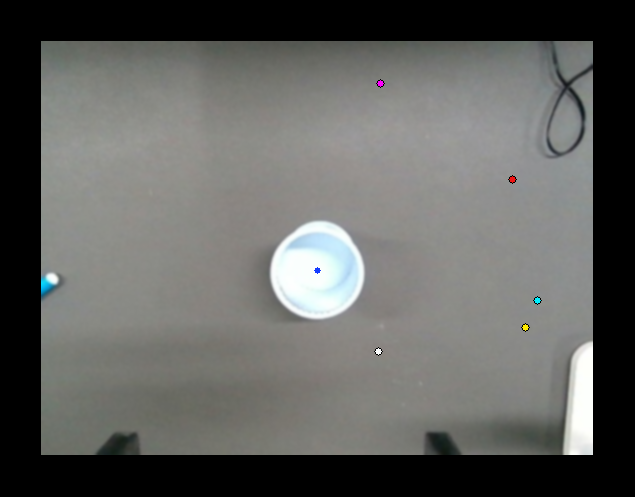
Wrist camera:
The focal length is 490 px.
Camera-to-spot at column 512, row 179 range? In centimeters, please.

The distance from the camera to the spot at column 512, row 179 is 55.9 cm.

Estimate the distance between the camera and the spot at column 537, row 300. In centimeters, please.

The estimated depth of the spot at column 537, row 300 from the camera is 57.5 cm.

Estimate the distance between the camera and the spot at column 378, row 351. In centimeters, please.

The camera is separated from the spot at column 378, row 351 by 58.2 cm.

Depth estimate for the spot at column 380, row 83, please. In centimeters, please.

The photo places the spot at column 380, row 83 at a depth of 54.8 cm.

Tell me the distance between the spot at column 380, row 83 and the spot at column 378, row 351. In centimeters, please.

From the spot at column 380, row 83 to the spot at column 378, row 351 it is 30.7 cm.

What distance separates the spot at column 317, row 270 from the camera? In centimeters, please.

The z-distance from the camera to the spot at column 317, row 270 is 56.4 cm.

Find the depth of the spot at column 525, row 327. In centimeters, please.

The range from the camera to the spot at column 525, row 327 is 57.9 cm.

